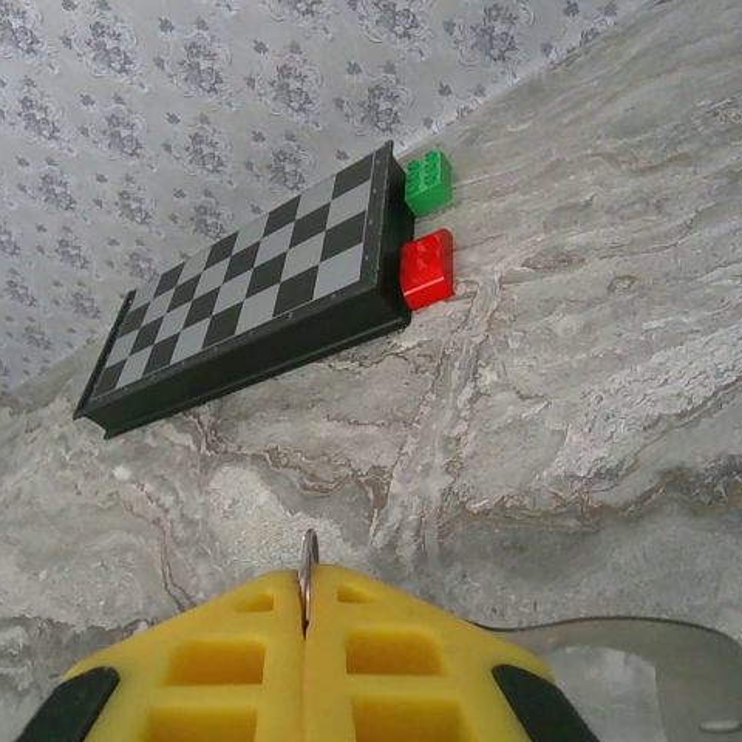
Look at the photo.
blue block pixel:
not in view
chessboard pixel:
[249, 302]
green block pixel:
[427, 181]
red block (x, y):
[427, 268]
